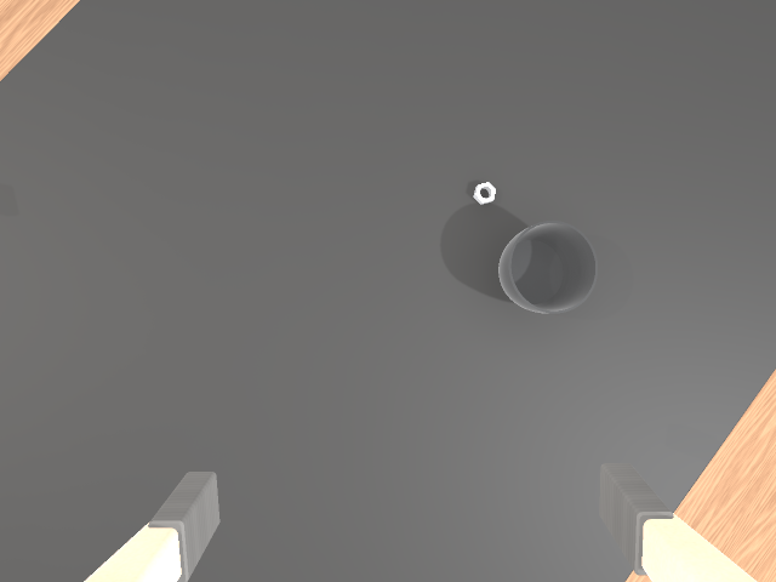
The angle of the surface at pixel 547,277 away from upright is 90 degrees.
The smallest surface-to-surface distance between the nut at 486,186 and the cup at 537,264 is 3.0 centimetres.
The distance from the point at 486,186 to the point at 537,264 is 6.4 centimetres.
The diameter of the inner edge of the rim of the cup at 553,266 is 5.5 centimetres.
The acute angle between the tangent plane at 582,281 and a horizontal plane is 85 degrees.
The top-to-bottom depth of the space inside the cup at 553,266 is 3.8 centimetres.
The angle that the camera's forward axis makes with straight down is 8 degrees.
